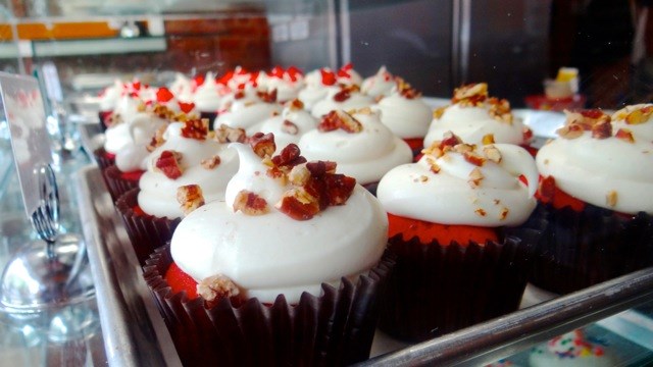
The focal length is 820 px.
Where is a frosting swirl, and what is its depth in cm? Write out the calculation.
Position in the image: (279, 239)
Opposite edges: (172, 237), (385, 241)
Size in the image = √((385 - 172)² + (241 - 237)²) = 213 px
Actual size ≈ 6.6 cm
Depth = focal length · actual size / size in the image = 820 · 6.6 / 213 = 25.4 cm
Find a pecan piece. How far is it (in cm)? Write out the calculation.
Position in the image: (340, 122)
Opposite edges: (320, 121), (362, 125)
Size in the image = √((362 - 320)² + (125 - 121)²) = 42 px
Actual size ≈ 1.9 cm
Depth = focal length · actual size / size in the image = 820 · 1.9 / 42 = 37.1 cm
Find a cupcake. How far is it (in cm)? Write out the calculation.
Position in the image: (458, 238)
Opposite edges: (421, 339), (489, 146)
Size in the image = √((489 - 421)² + (339 - 146)²) = 205 px
Actual size ≈ 7.6 cm
Depth = focal length · actual size / size in the image = 820 · 7.6 / 205 = 30.4 cm
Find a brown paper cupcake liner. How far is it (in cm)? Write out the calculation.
Position in the image: (454, 283)
Opposite edges: (381, 312), (532, 255)
Size in the image = √((532 - 381)² + (312 - 255)²) = 161 px
Actual size ≈ 6.0 cm
Depth = focal length · actual size / size in the image = 820 · 6.0 / 161 = 30.6 cm
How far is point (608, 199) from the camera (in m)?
0.303
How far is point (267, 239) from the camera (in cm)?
25.3
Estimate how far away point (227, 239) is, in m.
0.254
